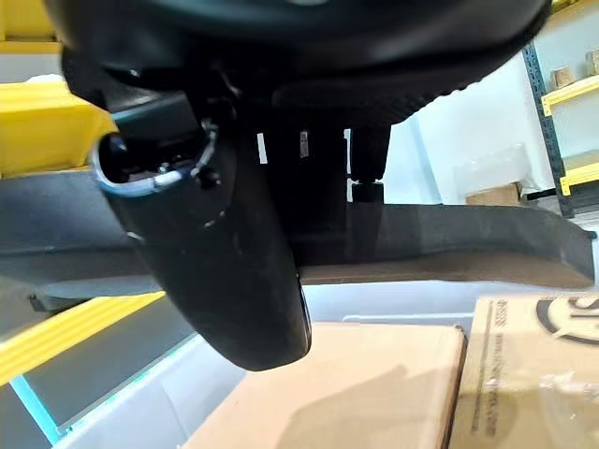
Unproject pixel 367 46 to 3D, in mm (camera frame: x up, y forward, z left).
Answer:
(29, 43, -11)

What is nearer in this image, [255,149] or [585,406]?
[255,149]

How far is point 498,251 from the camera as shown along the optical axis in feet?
0.32

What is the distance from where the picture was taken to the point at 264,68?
4.7 cm

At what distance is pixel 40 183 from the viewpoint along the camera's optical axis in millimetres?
82

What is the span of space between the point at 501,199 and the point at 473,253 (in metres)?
1.59

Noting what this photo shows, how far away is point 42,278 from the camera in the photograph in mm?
89

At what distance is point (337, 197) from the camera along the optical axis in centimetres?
8.8

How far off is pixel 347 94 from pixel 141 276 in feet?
0.26

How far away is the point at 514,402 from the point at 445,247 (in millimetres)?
171

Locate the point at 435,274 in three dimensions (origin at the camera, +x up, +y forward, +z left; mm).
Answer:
(-14, 96, -47)

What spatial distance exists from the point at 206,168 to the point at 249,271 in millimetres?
27

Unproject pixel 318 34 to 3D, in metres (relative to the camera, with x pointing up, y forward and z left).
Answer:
(0.029, 0.041, -0.003)

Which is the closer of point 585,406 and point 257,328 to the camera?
point 257,328

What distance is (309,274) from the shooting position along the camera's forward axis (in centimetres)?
9.2

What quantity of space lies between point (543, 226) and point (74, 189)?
0.15 meters

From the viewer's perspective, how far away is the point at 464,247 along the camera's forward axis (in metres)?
0.09

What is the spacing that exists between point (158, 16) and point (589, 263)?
15.2cm

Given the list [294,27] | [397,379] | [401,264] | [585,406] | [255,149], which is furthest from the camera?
[397,379]

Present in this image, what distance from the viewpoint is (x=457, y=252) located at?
92 millimetres

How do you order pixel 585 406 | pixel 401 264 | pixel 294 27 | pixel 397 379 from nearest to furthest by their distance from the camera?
pixel 294 27 < pixel 401 264 < pixel 585 406 < pixel 397 379

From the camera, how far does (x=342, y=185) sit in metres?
0.09
